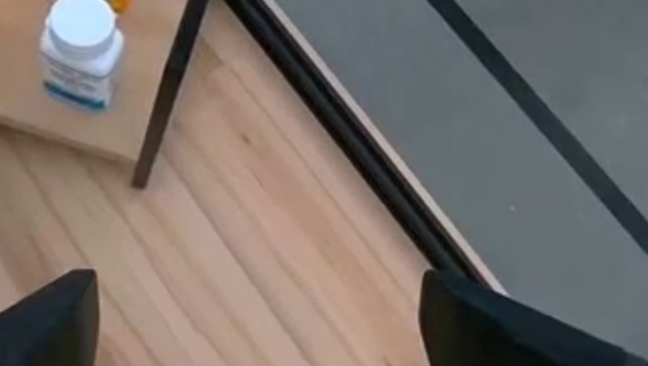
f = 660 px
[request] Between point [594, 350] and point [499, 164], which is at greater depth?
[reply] point [499, 164]
